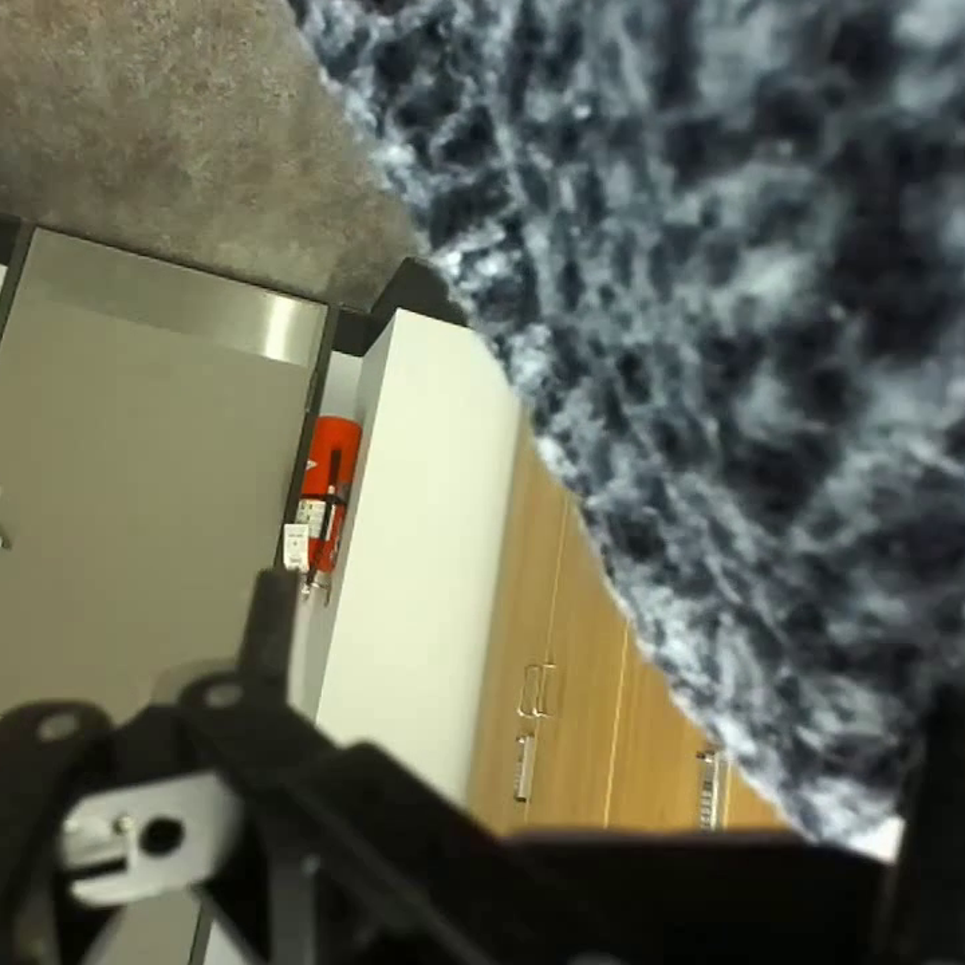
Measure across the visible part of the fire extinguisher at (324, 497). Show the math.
Real size ~ 44.2 cm
Edge pixels: (307, 586), (340, 419)
Size in the image = sqrt((340 - 307)**2 + (586 - 419)**2) = 170 px
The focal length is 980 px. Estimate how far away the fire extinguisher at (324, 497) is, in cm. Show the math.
Distance from the camera = focal length * real size / size in the image = 980 * 44.2 / 170 = 254.8 cm
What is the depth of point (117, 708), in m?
2.358
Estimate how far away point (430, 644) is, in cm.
227.5
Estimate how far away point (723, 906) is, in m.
0.087
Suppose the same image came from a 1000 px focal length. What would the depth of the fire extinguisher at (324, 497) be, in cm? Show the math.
Distance from the camera = focal length * real size / size in the image = 1000 * 44.2 / 170 = 260.0 cm
